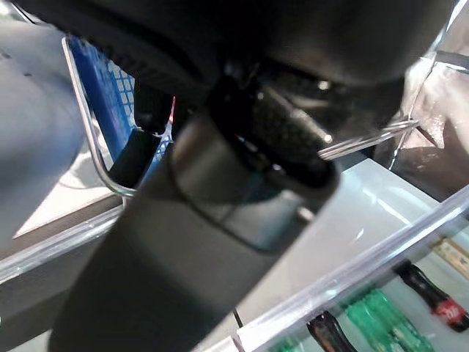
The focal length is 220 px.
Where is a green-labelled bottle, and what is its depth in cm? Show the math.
Pixel: (394, 322)
Opposite edges: (390, 333), (406, 317)
Apparent size = √((406 − 390)² + (333 − 317)²) = 23 px
True size ≈ 5.6 cm
Depth = focal length × true size / apparent size = 220 × 5.6 / 23 = 53.6 cm
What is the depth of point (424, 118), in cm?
82.0
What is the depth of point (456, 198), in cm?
47.2
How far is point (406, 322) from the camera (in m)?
0.510
